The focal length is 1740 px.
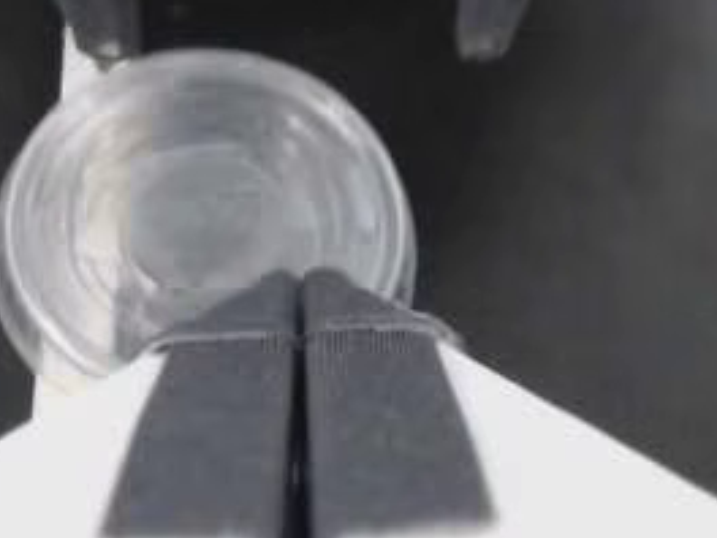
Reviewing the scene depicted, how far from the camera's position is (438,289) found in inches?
8.59

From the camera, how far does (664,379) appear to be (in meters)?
0.216

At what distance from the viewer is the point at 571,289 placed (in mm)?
220

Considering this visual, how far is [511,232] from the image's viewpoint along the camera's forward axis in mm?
223

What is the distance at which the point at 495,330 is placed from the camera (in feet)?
0.711

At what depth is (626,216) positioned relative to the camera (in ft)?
0.738

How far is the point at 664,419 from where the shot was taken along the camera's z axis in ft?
0.699

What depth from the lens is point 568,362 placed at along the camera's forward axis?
21.5 centimetres
